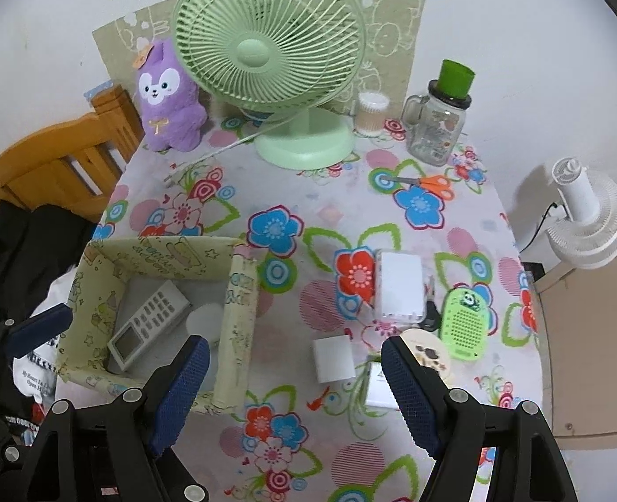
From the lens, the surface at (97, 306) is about 245 mm away.
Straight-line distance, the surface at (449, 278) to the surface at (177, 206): 408 mm.
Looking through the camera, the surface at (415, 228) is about 365 mm away.
